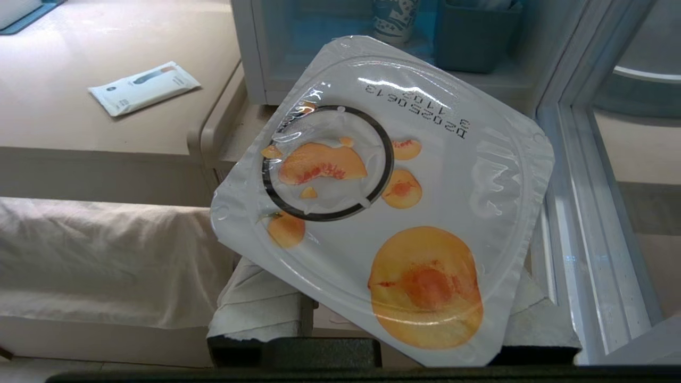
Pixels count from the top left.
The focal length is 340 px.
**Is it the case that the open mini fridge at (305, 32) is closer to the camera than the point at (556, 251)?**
no

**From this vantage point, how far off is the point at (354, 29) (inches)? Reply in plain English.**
Looking through the camera, the point at (354, 29) is about 20.1 inches away.

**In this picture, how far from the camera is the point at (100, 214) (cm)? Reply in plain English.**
From where the picture was taken, the point at (100, 214) is about 73.4 centimeters away.

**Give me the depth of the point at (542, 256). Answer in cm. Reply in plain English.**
The camera is separated from the point at (542, 256) by 25.6 centimeters.

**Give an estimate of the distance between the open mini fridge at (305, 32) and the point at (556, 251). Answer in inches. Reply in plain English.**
The vector from the open mini fridge at (305, 32) to the point at (556, 251) has a length of 16.6 inches.

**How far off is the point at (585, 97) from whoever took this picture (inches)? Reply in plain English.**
The point at (585, 97) is at a depth of 13.1 inches.

